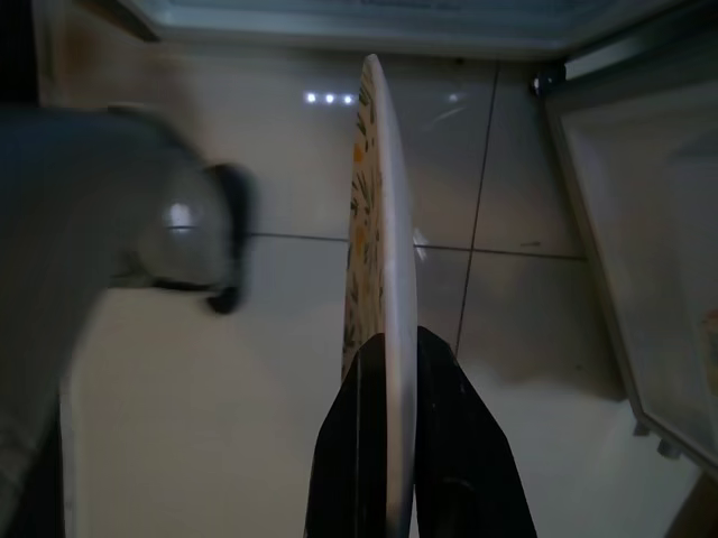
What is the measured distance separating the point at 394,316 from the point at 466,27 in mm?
522

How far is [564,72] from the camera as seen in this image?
1.757ft

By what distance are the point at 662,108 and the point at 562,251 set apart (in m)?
0.324

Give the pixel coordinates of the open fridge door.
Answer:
[640, 259]

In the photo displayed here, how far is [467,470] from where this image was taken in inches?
2.56

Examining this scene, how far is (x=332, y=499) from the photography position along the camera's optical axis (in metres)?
0.063

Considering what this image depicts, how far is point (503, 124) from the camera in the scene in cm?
61.7

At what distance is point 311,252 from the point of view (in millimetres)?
632

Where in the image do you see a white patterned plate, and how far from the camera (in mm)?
(381, 224), 92 mm

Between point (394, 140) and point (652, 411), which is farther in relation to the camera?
point (652, 411)

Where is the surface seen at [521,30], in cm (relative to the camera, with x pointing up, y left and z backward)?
(26.1, -18.3, -51.3)

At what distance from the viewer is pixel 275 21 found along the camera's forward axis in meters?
0.509

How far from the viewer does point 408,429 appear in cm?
7.2

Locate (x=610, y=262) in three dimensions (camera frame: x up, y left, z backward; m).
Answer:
(-0.004, -0.306, -0.550)

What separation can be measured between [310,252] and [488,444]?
57.2cm

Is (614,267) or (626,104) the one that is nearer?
(626,104)

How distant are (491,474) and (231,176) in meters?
0.583

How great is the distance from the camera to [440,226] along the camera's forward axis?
0.641 metres

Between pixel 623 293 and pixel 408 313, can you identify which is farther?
pixel 623 293
